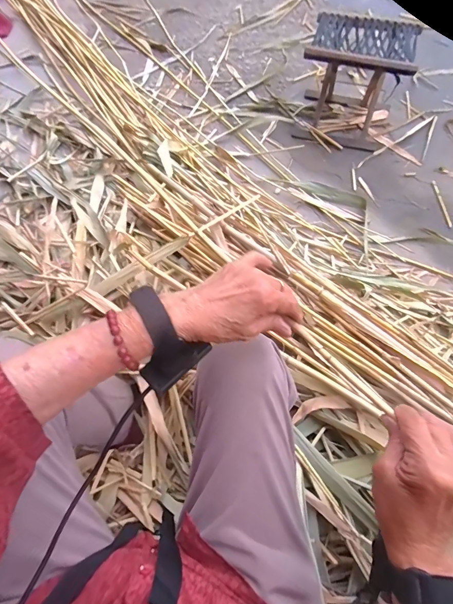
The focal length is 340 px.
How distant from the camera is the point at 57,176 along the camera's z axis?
3.445 ft

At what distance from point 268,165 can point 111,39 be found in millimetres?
898

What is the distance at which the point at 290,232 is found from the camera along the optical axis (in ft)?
3.060

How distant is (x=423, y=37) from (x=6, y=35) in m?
1.724

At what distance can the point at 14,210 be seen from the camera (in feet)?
3.248

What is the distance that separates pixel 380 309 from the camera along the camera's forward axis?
804mm

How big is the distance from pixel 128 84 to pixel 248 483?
138.0 cm

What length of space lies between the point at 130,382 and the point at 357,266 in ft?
2.105

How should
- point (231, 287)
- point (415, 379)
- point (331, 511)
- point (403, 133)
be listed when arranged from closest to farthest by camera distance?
point (231, 287) → point (331, 511) → point (415, 379) → point (403, 133)

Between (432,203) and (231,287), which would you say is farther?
(432,203)

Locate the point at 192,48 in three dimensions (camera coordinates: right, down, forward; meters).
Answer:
(-0.136, -1.007, 1.369)

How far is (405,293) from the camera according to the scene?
877mm

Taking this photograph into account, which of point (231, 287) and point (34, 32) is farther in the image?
point (34, 32)

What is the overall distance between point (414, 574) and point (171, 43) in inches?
67.58

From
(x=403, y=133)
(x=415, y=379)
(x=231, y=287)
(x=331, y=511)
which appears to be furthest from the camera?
(x=403, y=133)

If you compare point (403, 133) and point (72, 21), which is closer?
point (403, 133)

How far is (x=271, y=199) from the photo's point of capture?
40.76 inches

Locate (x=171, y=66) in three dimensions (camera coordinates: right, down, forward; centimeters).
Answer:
(-20.9, -90.0, 131.5)

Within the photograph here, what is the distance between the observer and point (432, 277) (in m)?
0.917

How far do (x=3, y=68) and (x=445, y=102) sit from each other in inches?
64.13

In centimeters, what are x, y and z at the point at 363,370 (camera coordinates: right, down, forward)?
(23.7, 11.9, 59.1)

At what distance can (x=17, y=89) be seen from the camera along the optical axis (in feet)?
4.037

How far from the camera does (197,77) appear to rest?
1288 millimetres
